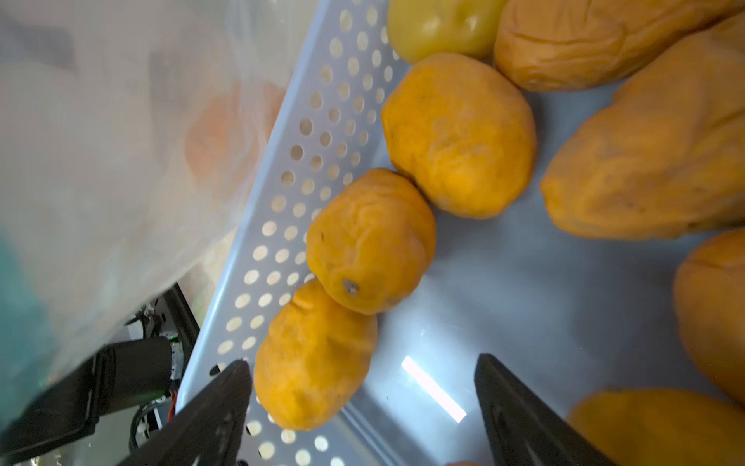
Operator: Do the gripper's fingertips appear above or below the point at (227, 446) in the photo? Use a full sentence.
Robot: The gripper's fingertips appear above the point at (227, 446) in the photo.
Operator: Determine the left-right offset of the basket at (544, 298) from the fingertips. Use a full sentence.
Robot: The TCP must translate sideways to align with the basket, by 89 millimetres to the right.
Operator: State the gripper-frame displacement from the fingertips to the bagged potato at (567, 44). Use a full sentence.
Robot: The arm brings its fingertips to the bagged potato at (567, 44) by translating the gripper 78 millimetres to the right, 101 millimetres up and 57 millimetres forward.
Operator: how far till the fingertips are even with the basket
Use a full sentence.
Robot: Along where the gripper points, the separation between its tips and the basket is 38 millimetres.
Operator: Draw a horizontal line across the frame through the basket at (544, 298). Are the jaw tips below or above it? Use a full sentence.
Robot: In the frame, the jaw tips are below the basket at (544, 298).
